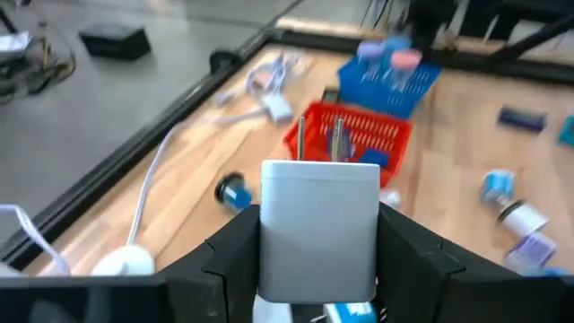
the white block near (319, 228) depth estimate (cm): 9.0
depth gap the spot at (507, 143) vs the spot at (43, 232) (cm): 10.1
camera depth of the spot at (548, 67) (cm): 57.9
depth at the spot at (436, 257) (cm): 6.5
